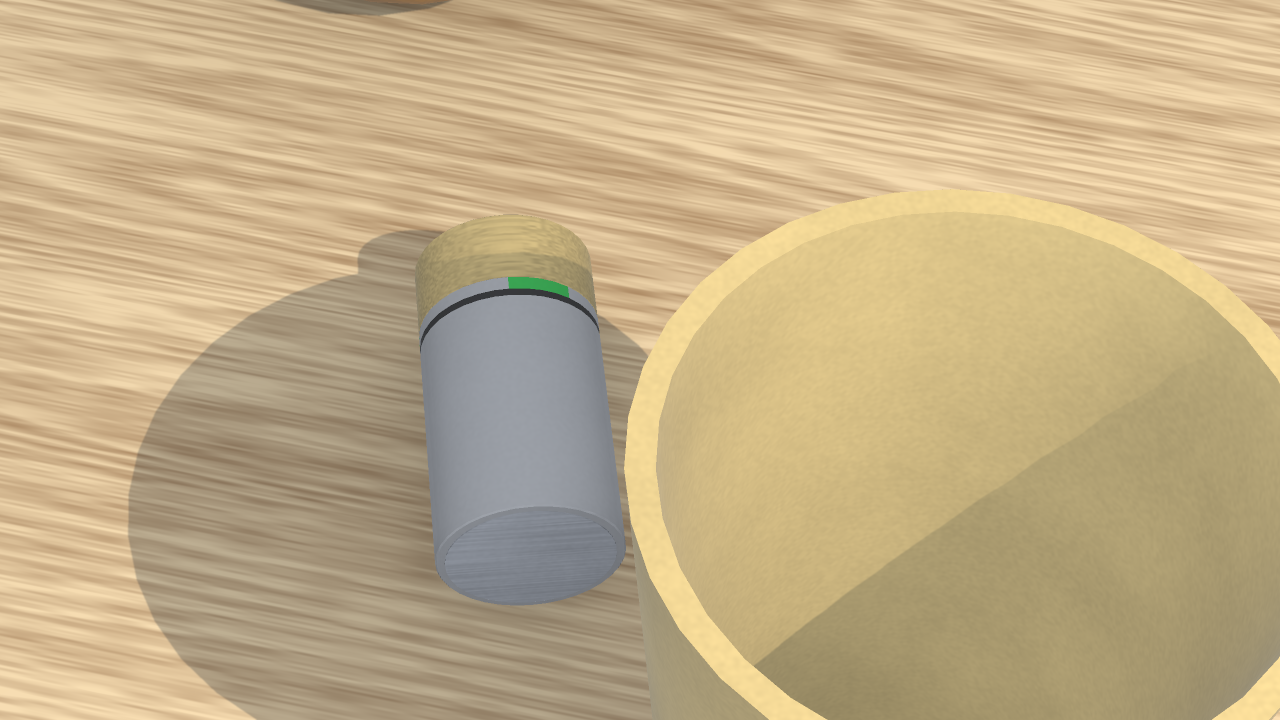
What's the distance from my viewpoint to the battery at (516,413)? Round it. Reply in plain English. Seen from the camera, the battery at (516,413) lies at a depth of 33 cm.
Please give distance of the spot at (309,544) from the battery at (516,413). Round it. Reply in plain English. Going straight from the spot at (309,544) to the battery at (516,413) covers 4 cm.
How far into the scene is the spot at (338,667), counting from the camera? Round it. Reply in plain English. The spot at (338,667) is at a depth of 33 cm.
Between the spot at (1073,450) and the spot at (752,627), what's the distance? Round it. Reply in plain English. A straight line from the spot at (1073,450) to the spot at (752,627) would be 5 cm long.
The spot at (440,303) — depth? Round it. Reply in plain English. The distance between the camera and the spot at (440,303) comes out to 34 cm.
